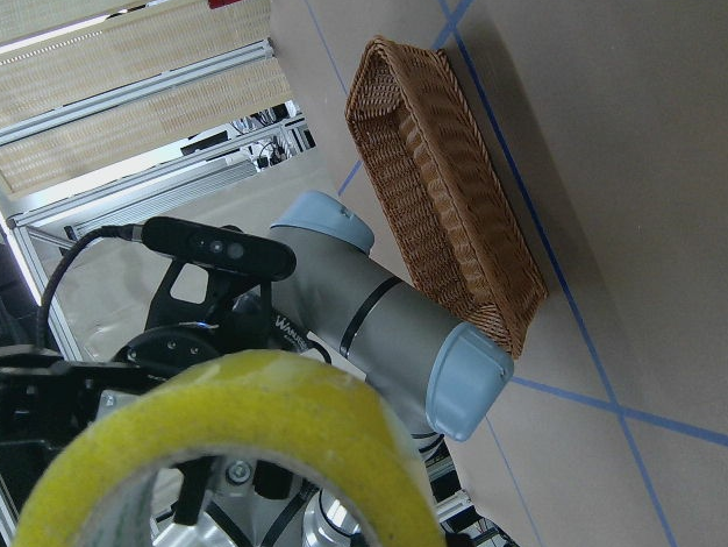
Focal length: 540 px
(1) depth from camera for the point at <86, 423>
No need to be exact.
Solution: 0.26 m
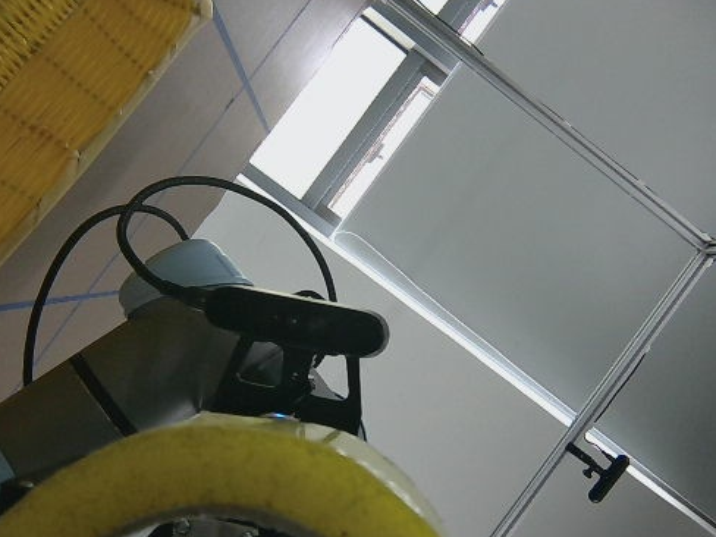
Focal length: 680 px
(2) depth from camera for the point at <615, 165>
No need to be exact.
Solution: 1.43 m
